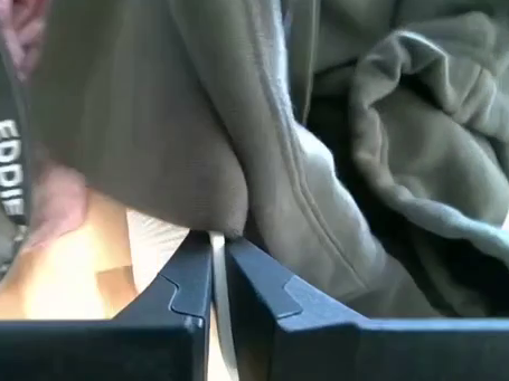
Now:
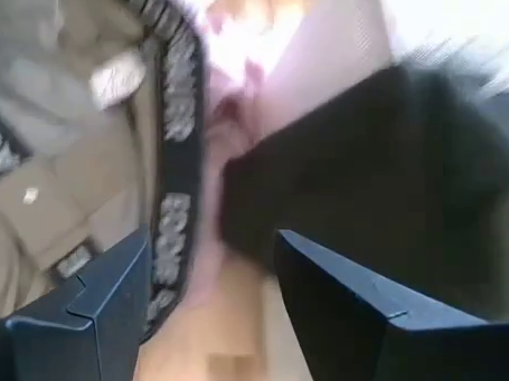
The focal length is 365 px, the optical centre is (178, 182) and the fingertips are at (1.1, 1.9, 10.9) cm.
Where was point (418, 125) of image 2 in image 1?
out of view
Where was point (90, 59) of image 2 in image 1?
out of view
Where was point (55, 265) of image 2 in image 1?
out of view
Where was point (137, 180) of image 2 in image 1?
out of view
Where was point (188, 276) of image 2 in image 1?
[36, 203]
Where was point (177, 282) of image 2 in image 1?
[25, 212]
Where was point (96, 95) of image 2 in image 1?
out of view
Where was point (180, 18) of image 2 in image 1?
out of view
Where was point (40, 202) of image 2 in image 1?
out of view
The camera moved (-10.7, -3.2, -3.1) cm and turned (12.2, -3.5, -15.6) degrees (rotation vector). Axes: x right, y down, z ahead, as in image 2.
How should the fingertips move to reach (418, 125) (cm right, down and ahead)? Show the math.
Same point in image 1: out of view, so can't triangulate
Depth by eye ≈ 19.0 cm
Right of the camera ≈ 12.7 cm
Down from the camera ≈ -3.0 cm
Offset = (right, down, depth) − fingertips = (12.7, -3.0, 19.0) − (1.1, 1.9, 10.9) = (11.6, -4.9, 8.1) cm
If I closed now, would that point be between the fingertips? no
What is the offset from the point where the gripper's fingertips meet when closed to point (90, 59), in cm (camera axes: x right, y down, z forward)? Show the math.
Same point in image 1: out of view, so can't triangulate
Depth by eye ≈ 32.5 cm
Right of the camera = (x − centre x) × depth / focal length = (90 − 178) × 32.5 / 365 = -7.8 cm
Down from the camera = (y − centre y) × depth / focal length = (59 − 182) × 32.5 / 365 = -11.0 cm
Offset = (right, down, depth) − fingertips = (-7.8, -11.0, 32.5) − (1.1, 1.9, 10.9) = (-8.9, -12.9, 21.6) cm
If I closed now, would that point be between the fingertips? no
